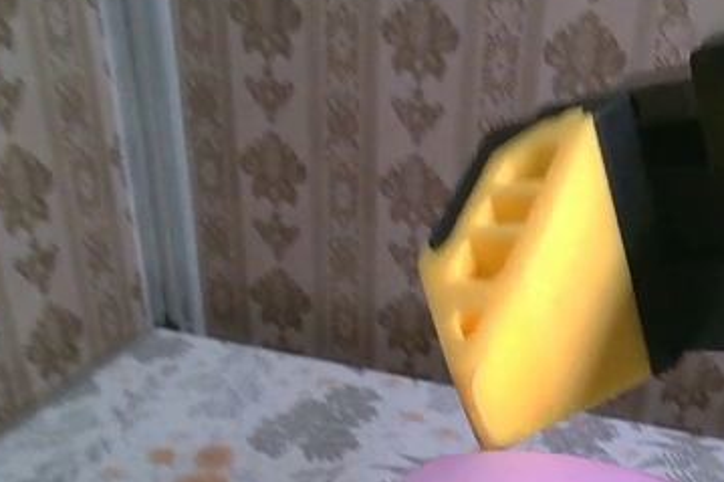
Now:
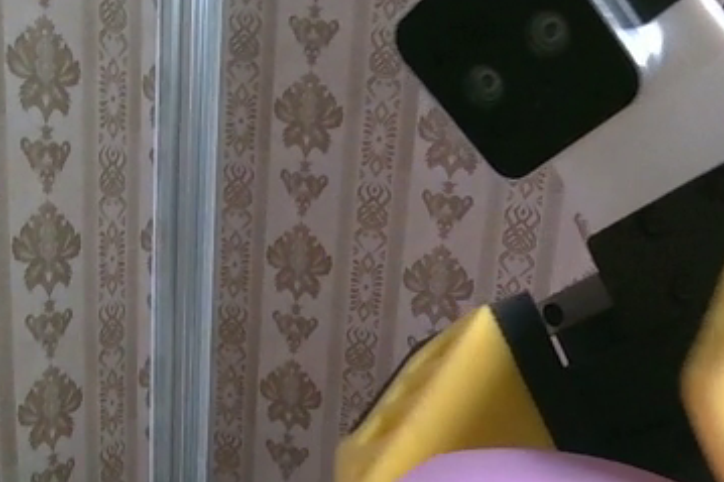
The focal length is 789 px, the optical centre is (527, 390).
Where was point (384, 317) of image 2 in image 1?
[364, 78]
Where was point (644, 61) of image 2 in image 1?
out of view
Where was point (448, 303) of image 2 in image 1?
[433, 58]
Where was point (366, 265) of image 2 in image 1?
[339, 17]
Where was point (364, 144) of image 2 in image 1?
out of view
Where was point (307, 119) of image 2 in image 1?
out of view
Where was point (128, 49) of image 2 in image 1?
out of view
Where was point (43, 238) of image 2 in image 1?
out of view
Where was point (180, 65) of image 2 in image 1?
out of view
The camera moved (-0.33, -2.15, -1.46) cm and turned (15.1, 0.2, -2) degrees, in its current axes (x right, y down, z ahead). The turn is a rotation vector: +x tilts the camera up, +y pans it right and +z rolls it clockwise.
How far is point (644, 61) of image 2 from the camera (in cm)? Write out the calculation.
In image 1: out of view, so can't triangulate
Depth by eye ≈ 15.1 cm
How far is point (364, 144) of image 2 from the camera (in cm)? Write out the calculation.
In image 1: out of view, so can't triangulate
Depth by eye ≈ 71.5 cm
